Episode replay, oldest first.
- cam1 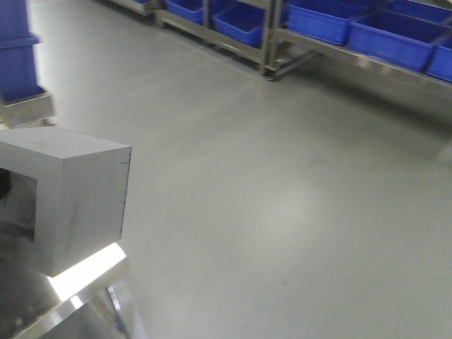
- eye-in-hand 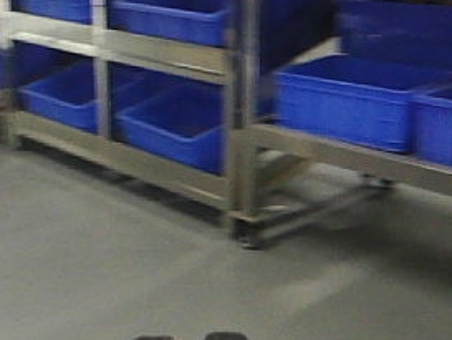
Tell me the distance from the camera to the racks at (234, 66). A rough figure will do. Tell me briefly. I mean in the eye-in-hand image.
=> 2.3 m, roughly.
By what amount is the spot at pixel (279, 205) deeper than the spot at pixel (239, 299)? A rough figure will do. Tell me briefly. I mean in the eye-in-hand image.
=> Around 0.6 m, I think.
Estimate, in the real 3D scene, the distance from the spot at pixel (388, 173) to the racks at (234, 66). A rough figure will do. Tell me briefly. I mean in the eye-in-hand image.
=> My estimate is 0.5 m.
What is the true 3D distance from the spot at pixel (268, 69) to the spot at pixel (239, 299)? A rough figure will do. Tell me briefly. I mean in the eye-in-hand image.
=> 0.7 m
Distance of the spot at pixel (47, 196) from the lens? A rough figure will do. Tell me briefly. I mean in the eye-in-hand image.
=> Close to 2.9 m.
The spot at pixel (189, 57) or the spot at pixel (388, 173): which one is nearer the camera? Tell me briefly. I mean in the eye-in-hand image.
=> Pretty sure it's the spot at pixel (388, 173).
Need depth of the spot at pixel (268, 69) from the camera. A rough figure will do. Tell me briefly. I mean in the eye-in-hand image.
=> That's 2.4 m.
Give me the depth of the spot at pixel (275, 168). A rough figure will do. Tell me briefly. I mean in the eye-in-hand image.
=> Close to 2.5 m.
